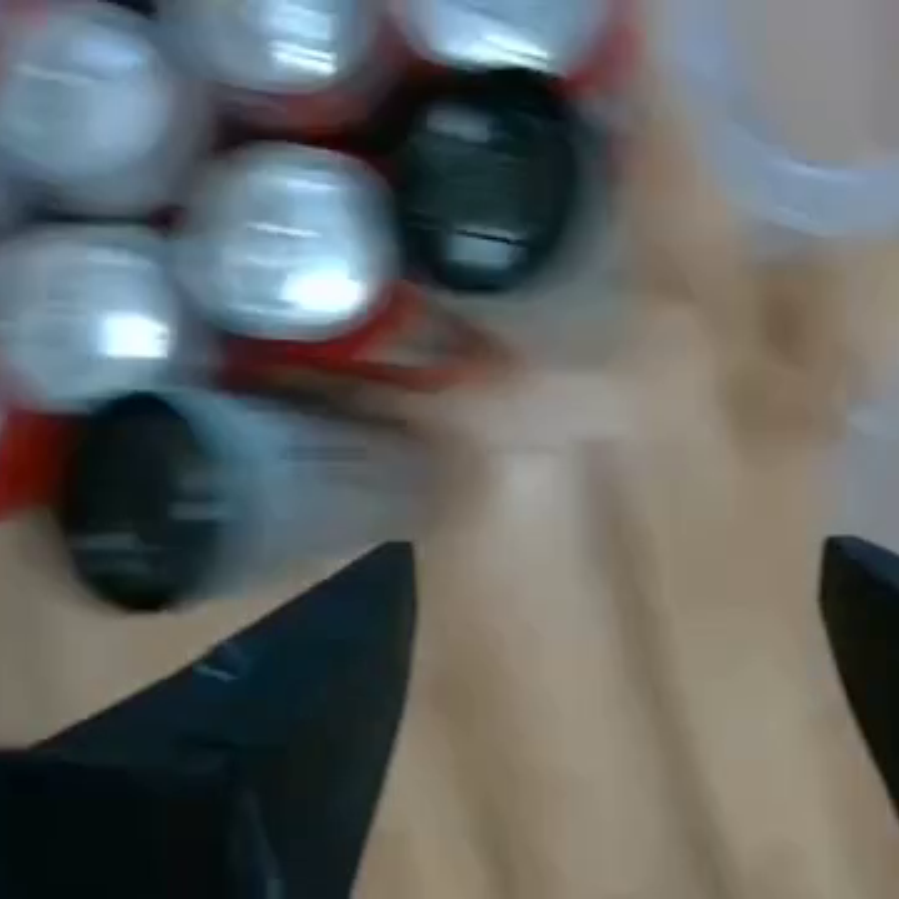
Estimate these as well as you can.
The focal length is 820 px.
Input: Calculate the tool-frame translation, excluding approach, that aligns the gripper with the can tops. (in inches) No need to be exact.
Output: 4 to the left, 1 up
